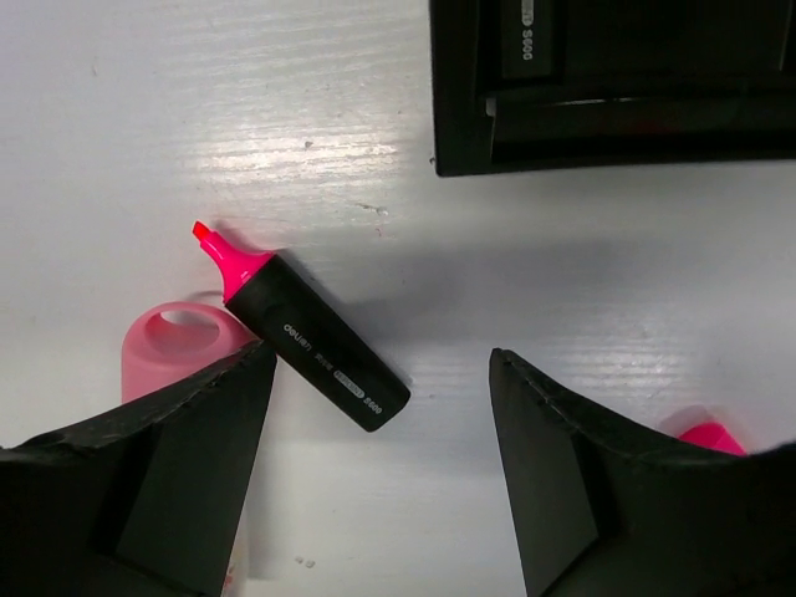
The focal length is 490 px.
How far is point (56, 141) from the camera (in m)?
0.175
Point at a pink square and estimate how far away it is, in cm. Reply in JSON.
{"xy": [712, 435], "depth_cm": 17.9}
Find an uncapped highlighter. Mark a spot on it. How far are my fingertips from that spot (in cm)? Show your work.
Where the fingertips would meet: at (378, 357), depth ≈ 14.9 cm
Uncapped highlighter: at (317, 348), depth ≈ 17.4 cm
Forward = object depth - fingertip depth = 17.4 - 14.9 = 2.5 cm
Right of the fingertips ≈ -2.2 cm
Down from the fingertips ≈ 0.0 cm
Straight-line distance = √(forward² + right² + down²) = √(2.5² + (-2.2)² + 0.0²) = 3.3 cm
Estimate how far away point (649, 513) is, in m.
0.054
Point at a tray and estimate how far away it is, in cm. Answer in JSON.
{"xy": [460, 124], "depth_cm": 11.8}
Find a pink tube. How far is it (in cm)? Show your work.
Pixel: (174, 355)
Edge pixels: (121, 366), (228, 313)
Apparent size = √((228 - 121)² + (366 - 313)²) = 119 px
Real size ≈ 3.8 cm
Depth = focal length × real size / apparent size = 490 × 3.8 / 119 = 15.6 cm
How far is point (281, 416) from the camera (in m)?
0.199
